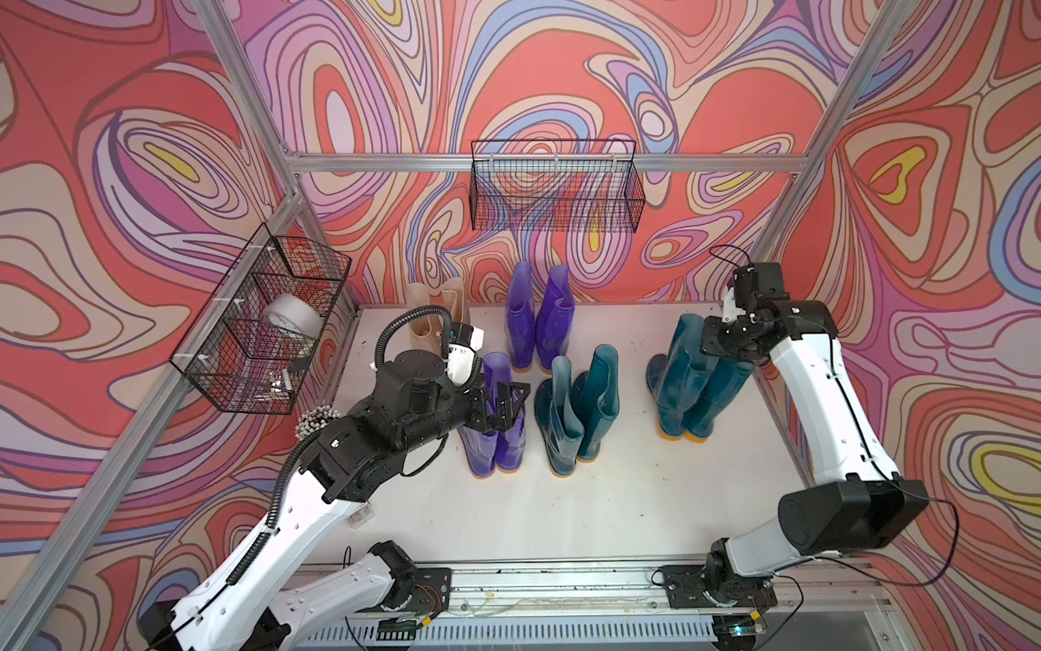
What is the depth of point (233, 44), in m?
0.728
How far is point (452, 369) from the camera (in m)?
0.539
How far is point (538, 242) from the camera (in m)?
1.116
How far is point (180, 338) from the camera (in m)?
0.607
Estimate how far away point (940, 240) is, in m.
0.631
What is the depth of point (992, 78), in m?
0.566
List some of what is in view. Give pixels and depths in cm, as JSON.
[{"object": "back thin purple rain boot", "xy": [520, 310], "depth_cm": 85.4}, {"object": "aluminium front rail", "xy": [488, 603], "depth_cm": 74.2}, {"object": "white tape roll", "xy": [293, 313], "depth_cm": 75.2}]
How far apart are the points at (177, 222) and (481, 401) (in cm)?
58.0
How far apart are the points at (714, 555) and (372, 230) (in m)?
1.064
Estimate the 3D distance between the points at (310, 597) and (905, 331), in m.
1.022
